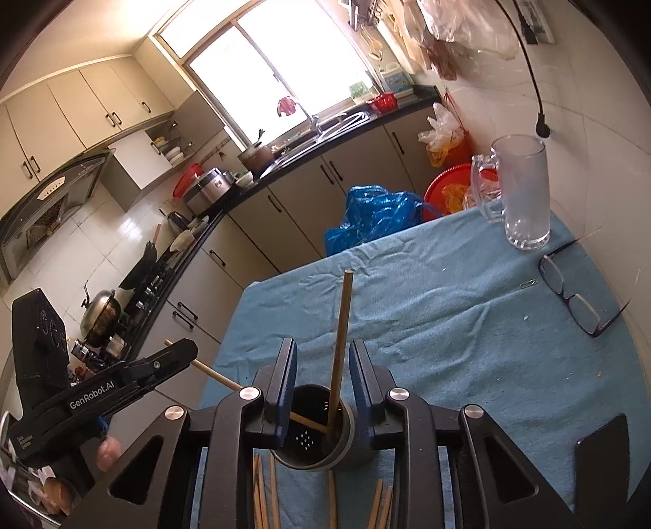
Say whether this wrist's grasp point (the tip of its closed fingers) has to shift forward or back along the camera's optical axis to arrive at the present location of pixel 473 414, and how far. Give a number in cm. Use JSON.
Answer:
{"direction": "back", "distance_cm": 6.8}

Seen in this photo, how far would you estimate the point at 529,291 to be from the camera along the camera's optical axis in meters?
0.24

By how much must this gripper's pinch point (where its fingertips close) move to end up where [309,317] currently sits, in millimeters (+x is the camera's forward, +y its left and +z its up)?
(307, 20, -27)

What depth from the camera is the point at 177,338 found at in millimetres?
987

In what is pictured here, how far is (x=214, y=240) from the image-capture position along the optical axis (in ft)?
4.48

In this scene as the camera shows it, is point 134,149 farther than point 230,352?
Yes

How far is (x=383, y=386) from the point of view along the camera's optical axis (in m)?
0.08

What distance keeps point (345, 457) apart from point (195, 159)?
225.5cm

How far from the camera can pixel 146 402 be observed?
736 mm

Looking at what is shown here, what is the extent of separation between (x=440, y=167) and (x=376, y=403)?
3.688 feet

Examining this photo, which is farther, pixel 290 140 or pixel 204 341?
pixel 290 140

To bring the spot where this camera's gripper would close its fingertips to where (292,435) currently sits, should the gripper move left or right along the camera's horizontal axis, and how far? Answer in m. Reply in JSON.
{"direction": "left", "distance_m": 0.029}

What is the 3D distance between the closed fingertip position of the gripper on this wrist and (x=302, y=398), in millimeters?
119

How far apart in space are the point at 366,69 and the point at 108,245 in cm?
204.6

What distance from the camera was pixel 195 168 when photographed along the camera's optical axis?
1626 mm

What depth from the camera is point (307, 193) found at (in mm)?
1372

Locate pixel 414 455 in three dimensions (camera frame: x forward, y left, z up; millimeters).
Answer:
(50, -25, -46)

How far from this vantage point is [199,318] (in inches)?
44.56

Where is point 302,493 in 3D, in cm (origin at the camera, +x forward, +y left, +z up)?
(22.0, 2.1, -25.6)

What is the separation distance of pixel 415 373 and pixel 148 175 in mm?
1789

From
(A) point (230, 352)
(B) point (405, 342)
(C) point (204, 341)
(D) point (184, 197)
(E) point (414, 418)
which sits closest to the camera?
(E) point (414, 418)

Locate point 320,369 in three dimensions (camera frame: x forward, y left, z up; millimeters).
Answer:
(347, 0, -128)

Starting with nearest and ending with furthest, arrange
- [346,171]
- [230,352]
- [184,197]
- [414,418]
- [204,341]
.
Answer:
[414,418] → [230,352] → [204,341] → [346,171] → [184,197]

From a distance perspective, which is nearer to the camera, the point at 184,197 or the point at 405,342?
the point at 405,342

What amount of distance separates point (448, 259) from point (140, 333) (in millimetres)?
1099

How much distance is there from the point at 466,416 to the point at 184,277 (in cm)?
128.3

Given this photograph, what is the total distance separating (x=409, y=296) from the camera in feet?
1.15
